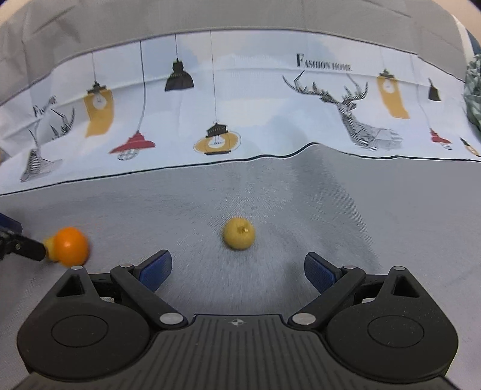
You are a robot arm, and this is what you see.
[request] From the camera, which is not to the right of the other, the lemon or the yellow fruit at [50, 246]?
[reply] the yellow fruit
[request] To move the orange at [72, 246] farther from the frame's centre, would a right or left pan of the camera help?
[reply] right
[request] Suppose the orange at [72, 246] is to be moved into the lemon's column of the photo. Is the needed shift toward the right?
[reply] yes
